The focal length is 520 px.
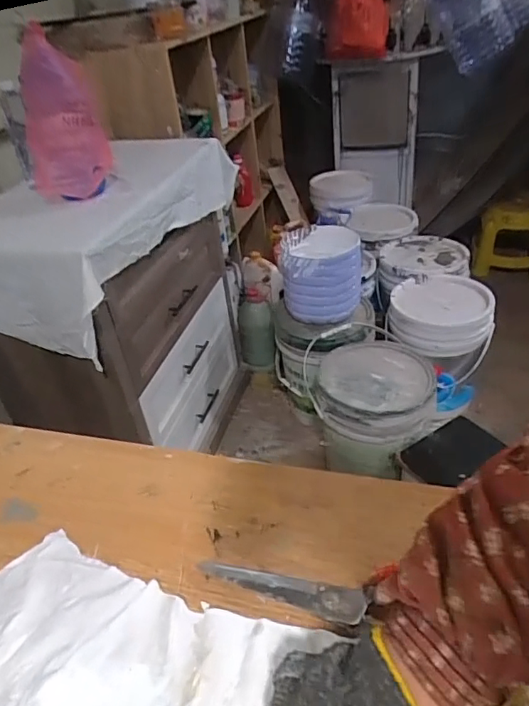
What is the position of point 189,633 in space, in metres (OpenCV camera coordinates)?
(-0.057, 0.212, 0.393)

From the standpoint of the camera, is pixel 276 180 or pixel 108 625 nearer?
pixel 108 625

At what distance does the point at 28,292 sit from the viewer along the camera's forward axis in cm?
103.7

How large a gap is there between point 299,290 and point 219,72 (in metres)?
1.390

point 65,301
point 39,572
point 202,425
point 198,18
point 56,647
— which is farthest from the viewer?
point 198,18

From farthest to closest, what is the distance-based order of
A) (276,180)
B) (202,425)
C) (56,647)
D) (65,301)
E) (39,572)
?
(276,180)
(202,425)
(65,301)
(39,572)
(56,647)

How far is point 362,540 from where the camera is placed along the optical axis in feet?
1.451

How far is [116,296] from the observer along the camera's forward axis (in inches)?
42.49

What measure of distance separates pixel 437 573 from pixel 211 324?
54.79 inches

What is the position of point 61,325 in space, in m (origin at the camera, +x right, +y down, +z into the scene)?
(-0.412, -0.056, 1.053)

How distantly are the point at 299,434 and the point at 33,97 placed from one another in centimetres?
120.6

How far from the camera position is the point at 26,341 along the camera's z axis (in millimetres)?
1117

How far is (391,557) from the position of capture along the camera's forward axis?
0.426 m

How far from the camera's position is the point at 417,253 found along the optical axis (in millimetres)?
1805

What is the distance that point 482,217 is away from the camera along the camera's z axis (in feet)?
7.332

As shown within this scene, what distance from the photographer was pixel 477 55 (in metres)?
2.031

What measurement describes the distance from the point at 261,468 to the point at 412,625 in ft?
0.817

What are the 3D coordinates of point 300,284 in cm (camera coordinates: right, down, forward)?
(10.2, -19.4, 146.7)

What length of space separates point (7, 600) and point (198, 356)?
43.85 inches

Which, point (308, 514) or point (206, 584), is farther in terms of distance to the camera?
point (308, 514)

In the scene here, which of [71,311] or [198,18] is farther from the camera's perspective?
[198,18]

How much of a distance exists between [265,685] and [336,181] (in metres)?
2.366

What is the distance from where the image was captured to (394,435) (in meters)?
1.259
